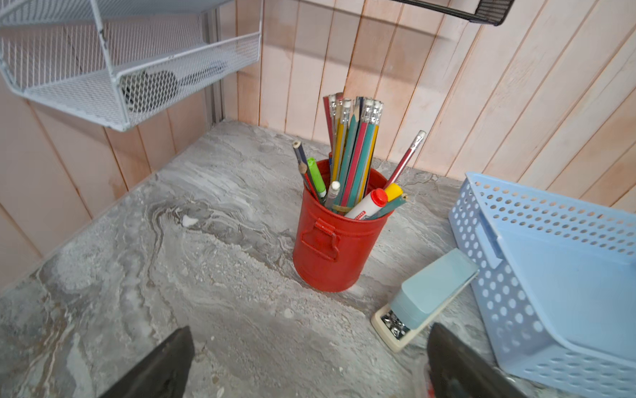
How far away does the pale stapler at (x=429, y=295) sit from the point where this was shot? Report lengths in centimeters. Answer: 23.1
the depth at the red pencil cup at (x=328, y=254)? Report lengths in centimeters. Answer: 24.2
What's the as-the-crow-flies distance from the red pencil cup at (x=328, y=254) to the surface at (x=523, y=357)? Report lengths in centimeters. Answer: 21.2
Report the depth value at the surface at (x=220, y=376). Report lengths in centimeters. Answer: 20.6
